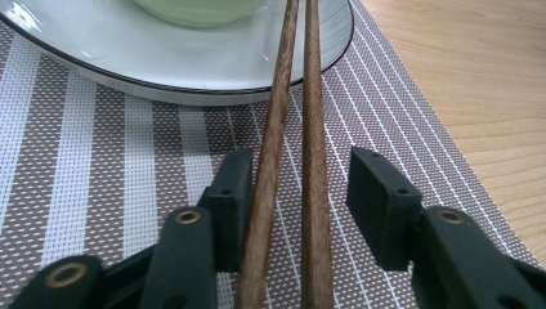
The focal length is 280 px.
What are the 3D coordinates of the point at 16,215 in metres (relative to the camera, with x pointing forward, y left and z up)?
(0.091, 0.084, -0.020)

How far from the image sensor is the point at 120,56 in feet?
0.415

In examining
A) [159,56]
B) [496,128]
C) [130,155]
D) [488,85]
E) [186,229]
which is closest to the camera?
[186,229]

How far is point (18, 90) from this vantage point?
0.114m

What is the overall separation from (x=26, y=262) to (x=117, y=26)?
0.110 meters

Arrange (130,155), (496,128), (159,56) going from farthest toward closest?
(496,128)
(159,56)
(130,155)

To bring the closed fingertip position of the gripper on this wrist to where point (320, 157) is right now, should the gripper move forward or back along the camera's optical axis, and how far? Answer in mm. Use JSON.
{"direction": "back", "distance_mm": 39}

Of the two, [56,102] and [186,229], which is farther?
[56,102]

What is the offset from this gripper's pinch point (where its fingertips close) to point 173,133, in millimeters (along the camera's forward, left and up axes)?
(10, 54, 17)

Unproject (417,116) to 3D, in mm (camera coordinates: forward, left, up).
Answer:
(180, -93, 25)

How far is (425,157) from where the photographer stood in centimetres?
16.1

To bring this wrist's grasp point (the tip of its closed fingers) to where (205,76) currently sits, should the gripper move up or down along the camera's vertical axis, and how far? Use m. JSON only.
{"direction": "up", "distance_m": 0.046}

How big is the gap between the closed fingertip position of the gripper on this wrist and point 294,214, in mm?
19

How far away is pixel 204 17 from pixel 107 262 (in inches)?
4.53

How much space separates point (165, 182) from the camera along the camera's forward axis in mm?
111

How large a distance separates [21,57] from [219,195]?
0.410 ft

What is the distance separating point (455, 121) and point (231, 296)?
0.602ft

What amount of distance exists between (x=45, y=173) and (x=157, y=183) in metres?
0.038

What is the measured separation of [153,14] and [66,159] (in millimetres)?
85

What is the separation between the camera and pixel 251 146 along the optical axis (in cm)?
13.2

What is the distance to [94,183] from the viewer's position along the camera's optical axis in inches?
4.05

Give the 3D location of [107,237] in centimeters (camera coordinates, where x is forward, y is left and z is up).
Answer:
(9.5, 5.7, -2.8)

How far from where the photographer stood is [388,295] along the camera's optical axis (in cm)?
11.1

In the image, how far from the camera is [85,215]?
9.7 cm

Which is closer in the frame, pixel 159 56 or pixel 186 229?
pixel 186 229

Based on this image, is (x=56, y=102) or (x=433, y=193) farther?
(x=433, y=193)

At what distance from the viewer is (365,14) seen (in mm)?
234
